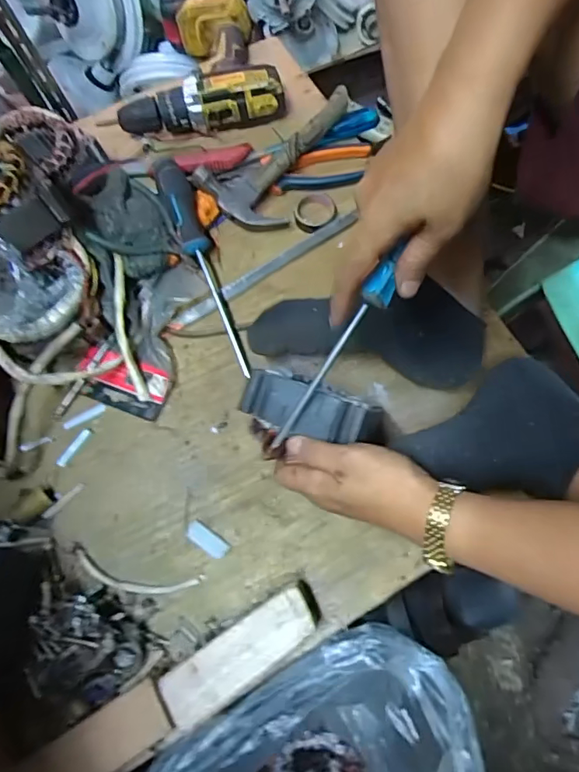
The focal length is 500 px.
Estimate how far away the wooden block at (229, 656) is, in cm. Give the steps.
Edges: (166, 711), (315, 603)
Physical size ≈ 14.7 cm
Size in the image = √((315 − 166)² + (711 − 603)²) = 184 px
Distance from the camera = focal length × physical size ÷ size in the image = 500 × 14.7 ÷ 184 = 39.9 cm
